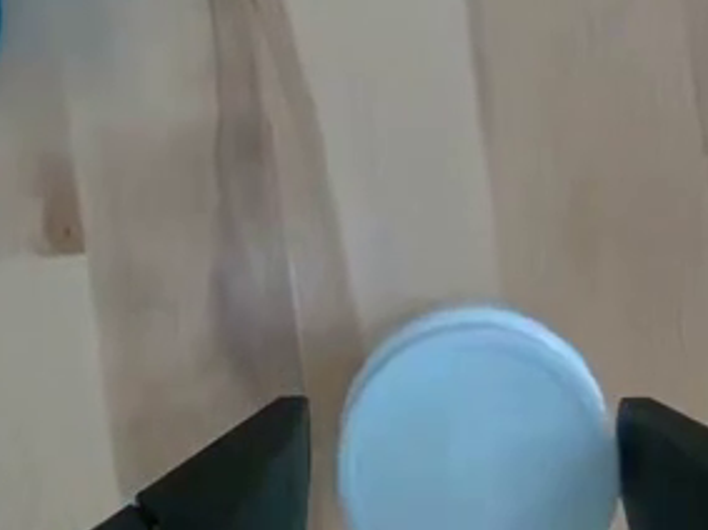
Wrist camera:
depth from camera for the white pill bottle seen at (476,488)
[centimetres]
About 10.0 cm.

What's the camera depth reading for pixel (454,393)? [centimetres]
About 10.0 cm.

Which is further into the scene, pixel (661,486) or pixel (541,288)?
Pixel (541,288).

